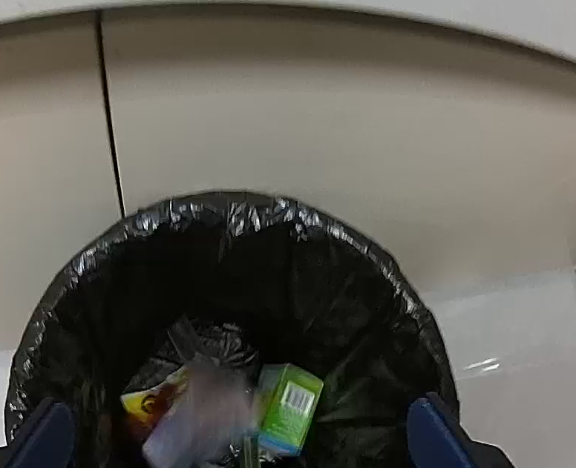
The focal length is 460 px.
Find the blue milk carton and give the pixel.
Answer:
(189, 429)

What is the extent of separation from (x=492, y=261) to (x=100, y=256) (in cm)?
63.9

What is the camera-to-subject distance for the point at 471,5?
137mm

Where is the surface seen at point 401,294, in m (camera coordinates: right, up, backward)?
(0.077, -0.039, -0.300)

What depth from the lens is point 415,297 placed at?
0.990ft

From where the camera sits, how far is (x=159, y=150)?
0.23 metres

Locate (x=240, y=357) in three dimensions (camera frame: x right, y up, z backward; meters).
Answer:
(-0.049, -0.130, -0.465)

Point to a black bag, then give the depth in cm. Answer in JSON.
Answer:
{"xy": [92, 272], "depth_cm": 25.1}

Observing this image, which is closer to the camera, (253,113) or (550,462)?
(253,113)

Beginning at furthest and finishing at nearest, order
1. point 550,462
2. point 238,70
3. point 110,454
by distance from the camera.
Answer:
point 550,462, point 110,454, point 238,70

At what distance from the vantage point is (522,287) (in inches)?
45.29

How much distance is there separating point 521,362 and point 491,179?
3.067 feet

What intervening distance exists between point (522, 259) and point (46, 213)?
75.6 cm

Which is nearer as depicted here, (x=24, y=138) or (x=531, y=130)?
(x=24, y=138)

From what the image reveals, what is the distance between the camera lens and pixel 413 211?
1.275 ft

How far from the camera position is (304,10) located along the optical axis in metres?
0.16

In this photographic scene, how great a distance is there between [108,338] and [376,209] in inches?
9.19

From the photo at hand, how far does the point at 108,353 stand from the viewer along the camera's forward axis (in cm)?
34.0

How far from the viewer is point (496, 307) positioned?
3.617 ft

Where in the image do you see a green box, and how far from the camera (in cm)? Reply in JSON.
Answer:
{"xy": [290, 406], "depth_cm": 41.1}
